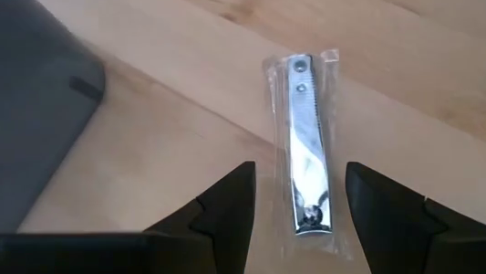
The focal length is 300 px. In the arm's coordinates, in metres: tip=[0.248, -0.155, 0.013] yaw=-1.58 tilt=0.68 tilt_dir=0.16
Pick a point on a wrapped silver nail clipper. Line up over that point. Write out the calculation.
Wrapped silver nail clipper: pixel (305, 157)
Going straight down, the gripper lands at: (305, 183)
Gap right in the picture ≈ 0.000 m
Gap up in the picture ≈ 0.011 m
Picture right, in the arm's axes = (cos(yaw), sin(yaw)) = (cos(-1.58), sin(-1.58)) = (-0.009, -1.000)
Picture up, in the arm's axes = (-sin(yaw), cos(yaw)) = (1.000, -0.009)
Move = gap right × picture right + gap up × picture up = 0.000 × (-0.009, -1.000) + 0.011 × (1.000, -0.009) = (0.011, 0.000) m
Target = tip + move = (0.248, -0.155) + (0.011, 0.000) = (0.259, -0.155) m
Length of the move = √(0.011² + 0.000²) = 0.011 m
Lined up before moving (within 0.02 m)? 0.011 < 0.02, so yes
